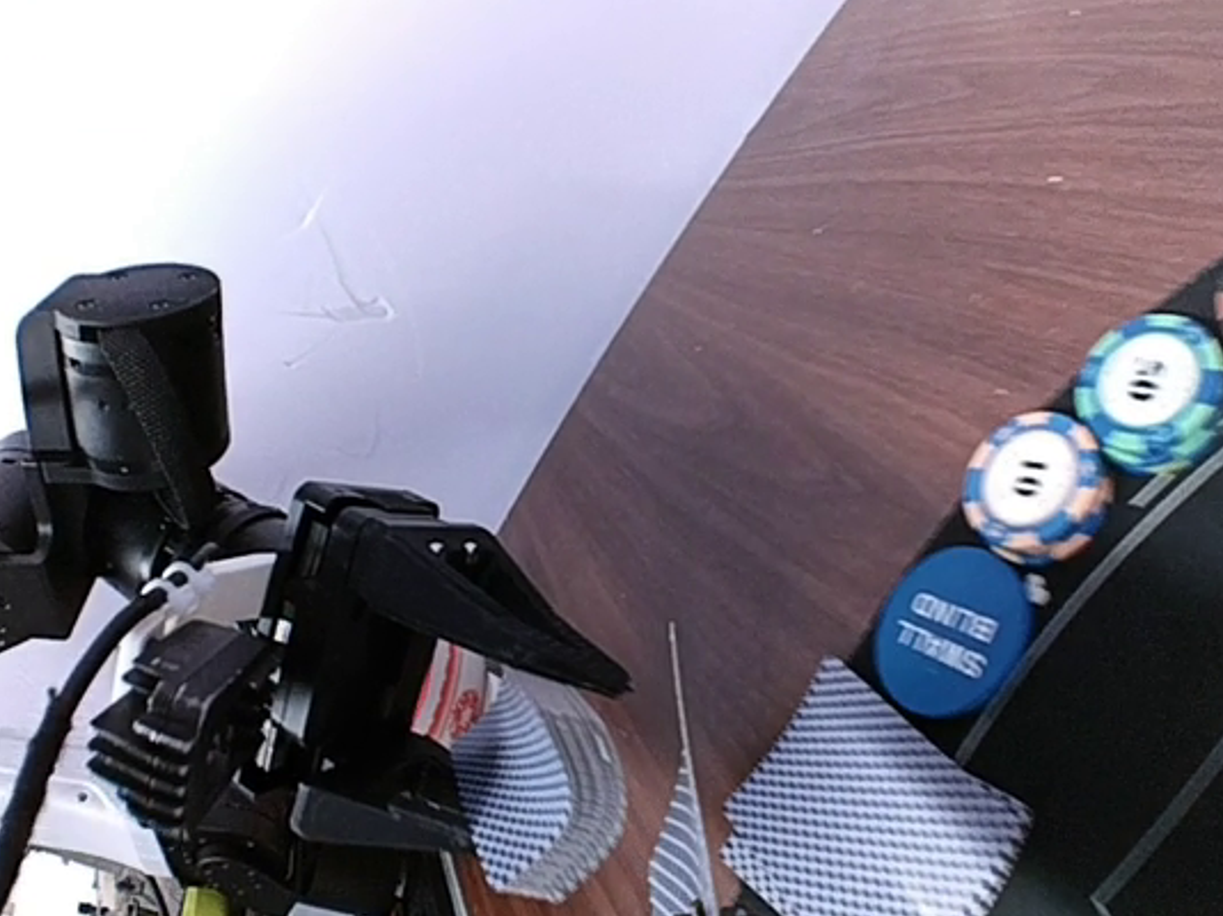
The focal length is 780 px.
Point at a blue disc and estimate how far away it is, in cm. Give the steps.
Location: (953, 633)
Edges: (902, 707), (1000, 560)
Apparent span = sqrt((1000 - 902)^2 + (707 - 560)^2) = 177 px
True span ≈ 4.8 cm
Distance from the camera = focal length * true span / apparent span = 780 * 4.8 / 177 = 21.2 cm
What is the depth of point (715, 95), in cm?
49.4
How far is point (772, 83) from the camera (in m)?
0.50
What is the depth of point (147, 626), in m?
0.14
